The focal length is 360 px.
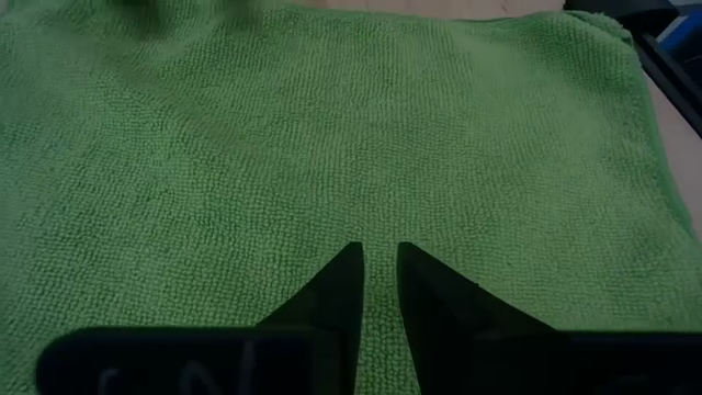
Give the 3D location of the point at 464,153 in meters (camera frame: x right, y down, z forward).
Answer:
(0.046, -0.020, 0.146)

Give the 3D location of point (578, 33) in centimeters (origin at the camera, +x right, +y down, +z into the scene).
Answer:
(10.2, -7.6, 16.0)

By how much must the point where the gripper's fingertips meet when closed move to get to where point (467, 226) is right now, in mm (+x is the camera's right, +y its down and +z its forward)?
(32, -10, 21)

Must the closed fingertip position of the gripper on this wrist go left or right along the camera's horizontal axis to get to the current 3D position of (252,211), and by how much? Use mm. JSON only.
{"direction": "left", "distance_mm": 46}

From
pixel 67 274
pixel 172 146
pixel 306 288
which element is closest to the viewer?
pixel 306 288

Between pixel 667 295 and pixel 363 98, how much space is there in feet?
0.440

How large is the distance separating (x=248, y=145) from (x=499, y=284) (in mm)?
107

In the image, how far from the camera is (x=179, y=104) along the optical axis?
14.7 cm

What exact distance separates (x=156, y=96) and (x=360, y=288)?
0.406 ft

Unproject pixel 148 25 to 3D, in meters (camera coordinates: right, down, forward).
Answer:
(-0.099, -0.084, 0.169)

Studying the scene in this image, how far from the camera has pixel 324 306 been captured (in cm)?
6.6

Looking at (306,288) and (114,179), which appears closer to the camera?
(306,288)

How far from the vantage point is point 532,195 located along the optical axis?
0.455 feet

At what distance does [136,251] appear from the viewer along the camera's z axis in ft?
0.390

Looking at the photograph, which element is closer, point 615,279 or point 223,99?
point 615,279

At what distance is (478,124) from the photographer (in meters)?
0.154

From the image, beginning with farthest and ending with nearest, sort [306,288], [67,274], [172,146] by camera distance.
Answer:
[172,146], [67,274], [306,288]

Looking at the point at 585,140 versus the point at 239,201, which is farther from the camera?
the point at 585,140

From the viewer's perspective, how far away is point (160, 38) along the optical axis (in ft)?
0.547

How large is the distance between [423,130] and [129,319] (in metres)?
0.126

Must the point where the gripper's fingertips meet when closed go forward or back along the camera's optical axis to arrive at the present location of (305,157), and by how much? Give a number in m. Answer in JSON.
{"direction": "forward", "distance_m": 0.031}

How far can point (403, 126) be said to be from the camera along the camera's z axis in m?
0.150

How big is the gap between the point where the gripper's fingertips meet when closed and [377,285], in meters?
0.013

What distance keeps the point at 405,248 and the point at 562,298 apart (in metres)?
0.063

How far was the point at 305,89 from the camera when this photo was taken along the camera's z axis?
6.17 inches

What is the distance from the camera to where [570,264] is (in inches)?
4.99
